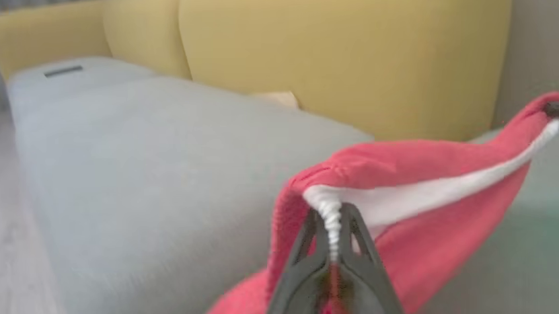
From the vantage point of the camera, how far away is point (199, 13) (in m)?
1.22

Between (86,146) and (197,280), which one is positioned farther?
(86,146)

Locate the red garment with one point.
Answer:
(439, 160)

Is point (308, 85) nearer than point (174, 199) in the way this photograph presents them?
No

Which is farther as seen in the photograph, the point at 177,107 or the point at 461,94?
the point at 177,107

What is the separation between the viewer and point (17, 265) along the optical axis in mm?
997

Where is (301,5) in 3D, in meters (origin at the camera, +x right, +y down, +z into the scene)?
(0.052, -0.347, 0.780)

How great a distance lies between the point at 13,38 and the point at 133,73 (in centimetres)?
121.0

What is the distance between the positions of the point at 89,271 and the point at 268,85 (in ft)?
2.32

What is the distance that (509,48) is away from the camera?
691mm

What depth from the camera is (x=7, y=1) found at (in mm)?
2754

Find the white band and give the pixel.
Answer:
(425, 194)

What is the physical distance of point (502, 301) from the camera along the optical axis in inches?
8.70

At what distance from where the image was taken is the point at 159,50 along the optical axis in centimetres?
159.8

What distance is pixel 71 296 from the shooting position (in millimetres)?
422

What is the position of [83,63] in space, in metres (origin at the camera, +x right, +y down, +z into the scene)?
(-0.964, -0.460, 1.814)

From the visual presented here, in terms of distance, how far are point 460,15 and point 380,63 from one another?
0.16 m

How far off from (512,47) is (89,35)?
7.881ft

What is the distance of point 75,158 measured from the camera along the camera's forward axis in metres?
0.68
